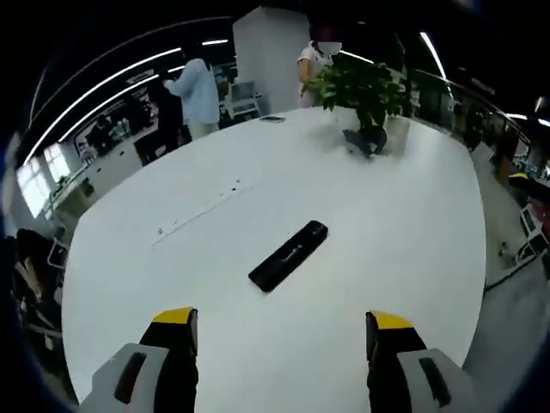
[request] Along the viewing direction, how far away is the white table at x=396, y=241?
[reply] 11.2 in
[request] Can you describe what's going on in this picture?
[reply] A wide-angle view looks across a white table with a slim black object lying on it and a leafy plant near the far edge. Two yellow-tipped gripper fingers reach in from the bottom. People are standing in the background of what looks like an office or workshop with long ceiling lights.
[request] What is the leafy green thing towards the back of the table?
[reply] A plant
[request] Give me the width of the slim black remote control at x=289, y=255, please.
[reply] 1.6 in
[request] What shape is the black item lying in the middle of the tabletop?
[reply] A long, slim bar
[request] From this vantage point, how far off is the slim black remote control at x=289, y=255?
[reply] 10.7 in
